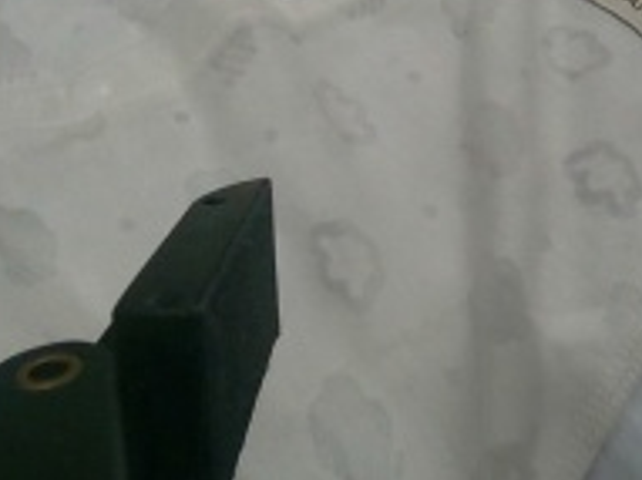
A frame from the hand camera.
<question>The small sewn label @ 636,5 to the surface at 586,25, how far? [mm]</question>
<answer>roughly 14 millimeters</answer>
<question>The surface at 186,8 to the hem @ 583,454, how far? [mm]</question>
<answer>roughly 138 millimeters</answer>
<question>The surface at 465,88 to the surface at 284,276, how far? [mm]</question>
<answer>roughly 61 millimeters</answer>
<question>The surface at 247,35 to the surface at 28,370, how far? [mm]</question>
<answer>roughly 125 millimeters</answer>
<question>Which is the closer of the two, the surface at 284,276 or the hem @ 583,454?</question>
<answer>The hem @ 583,454 sits closer.</answer>
